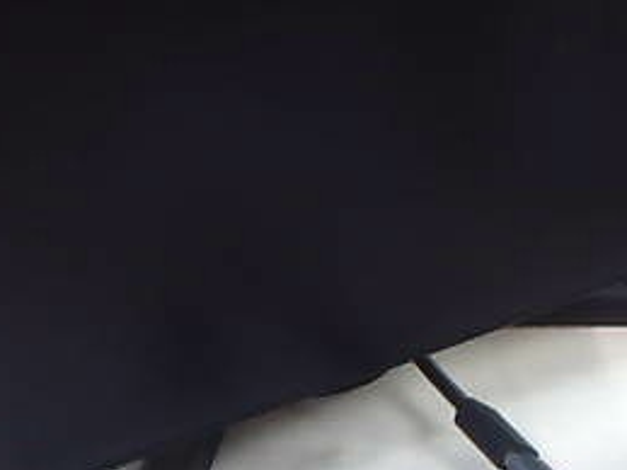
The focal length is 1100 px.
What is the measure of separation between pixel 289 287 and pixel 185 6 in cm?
8.9

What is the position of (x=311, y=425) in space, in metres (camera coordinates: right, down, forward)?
(-0.001, 0.073, 0.419)

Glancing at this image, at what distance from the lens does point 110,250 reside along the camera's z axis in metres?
0.30

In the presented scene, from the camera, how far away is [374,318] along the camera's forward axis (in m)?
0.35

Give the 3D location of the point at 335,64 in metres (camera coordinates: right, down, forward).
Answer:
(0.006, -0.046, 0.310)

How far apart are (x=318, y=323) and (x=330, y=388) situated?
0.092 feet

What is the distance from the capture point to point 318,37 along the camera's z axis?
0.997ft

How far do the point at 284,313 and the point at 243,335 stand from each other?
0.047ft

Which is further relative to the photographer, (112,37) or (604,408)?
(604,408)

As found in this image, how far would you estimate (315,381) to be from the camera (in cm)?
35.2

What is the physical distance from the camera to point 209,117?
0.973 ft

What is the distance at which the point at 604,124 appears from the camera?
0.37 meters

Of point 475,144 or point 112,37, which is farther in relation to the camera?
point 475,144

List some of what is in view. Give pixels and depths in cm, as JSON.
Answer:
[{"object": "black monitor", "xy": [303, 122], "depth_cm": 31.2}]

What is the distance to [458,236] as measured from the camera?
1.179 ft

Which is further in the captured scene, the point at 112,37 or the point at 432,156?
the point at 432,156

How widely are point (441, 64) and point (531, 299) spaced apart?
10.4 centimetres

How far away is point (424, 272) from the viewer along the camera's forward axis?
0.36 metres
